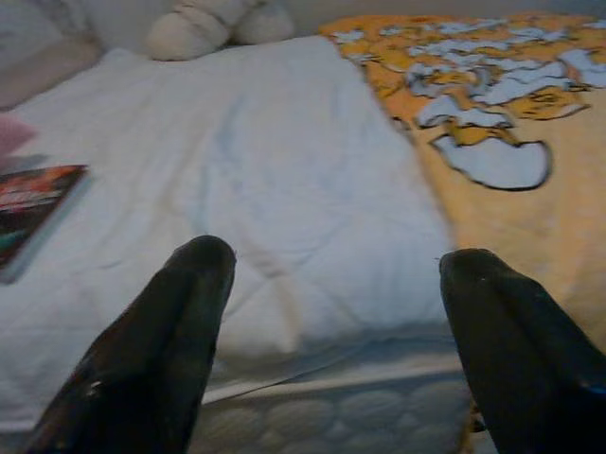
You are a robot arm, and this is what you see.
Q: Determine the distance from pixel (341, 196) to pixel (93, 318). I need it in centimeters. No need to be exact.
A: My estimate is 27 cm.
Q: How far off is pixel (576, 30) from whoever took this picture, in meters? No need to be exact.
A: The depth is 0.96 m.
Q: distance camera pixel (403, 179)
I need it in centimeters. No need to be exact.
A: 44 cm, roughly.
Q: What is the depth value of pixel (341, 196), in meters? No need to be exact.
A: It's roughly 0.43 m from the lens.
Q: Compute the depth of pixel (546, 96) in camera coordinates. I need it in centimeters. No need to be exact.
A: Around 57 cm.
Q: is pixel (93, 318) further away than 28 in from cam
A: No
